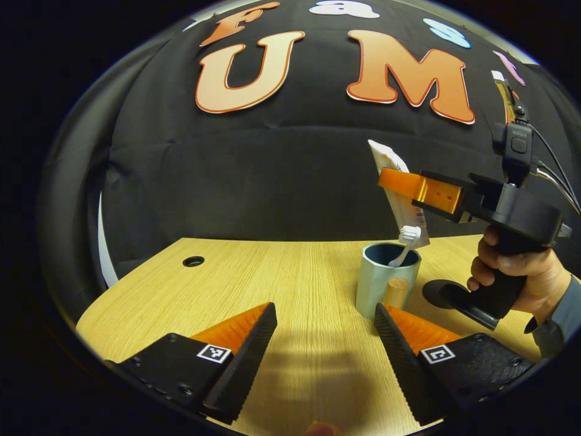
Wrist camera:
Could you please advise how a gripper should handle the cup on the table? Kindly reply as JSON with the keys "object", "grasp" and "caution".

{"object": "cup", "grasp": "close gently around the sides and keep it upright", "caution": "avoid tipping it, as there are items inside"}

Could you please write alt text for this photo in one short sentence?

A hand-held gripper with orange fingers reaches over a wooden table in front of a black backdrop with colourful letters.

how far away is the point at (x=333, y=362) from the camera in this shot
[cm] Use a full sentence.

The estimated depth of the point at (x=333, y=362) from the camera is 15.7 cm.

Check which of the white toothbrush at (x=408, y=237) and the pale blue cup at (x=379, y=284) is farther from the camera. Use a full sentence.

Of the two, the white toothbrush at (x=408, y=237) and the pale blue cup at (x=379, y=284), the farther is the pale blue cup.

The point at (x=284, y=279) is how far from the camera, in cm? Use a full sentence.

From the lens, the point at (x=284, y=279) is about 34.9 cm away.

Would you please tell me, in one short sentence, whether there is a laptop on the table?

No, there is no laptop on the table.

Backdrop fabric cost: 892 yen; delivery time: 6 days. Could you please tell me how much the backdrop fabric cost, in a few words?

It cost 892 yen.

